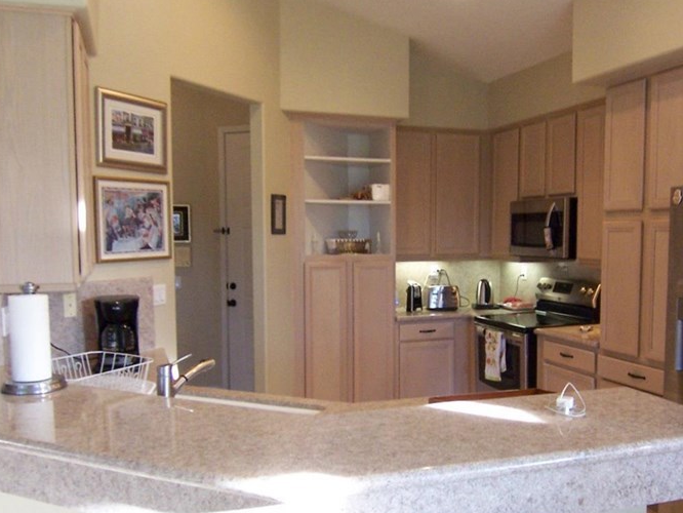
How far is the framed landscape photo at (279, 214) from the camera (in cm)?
482.8
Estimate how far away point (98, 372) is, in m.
2.641
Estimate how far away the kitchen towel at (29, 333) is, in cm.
231.6
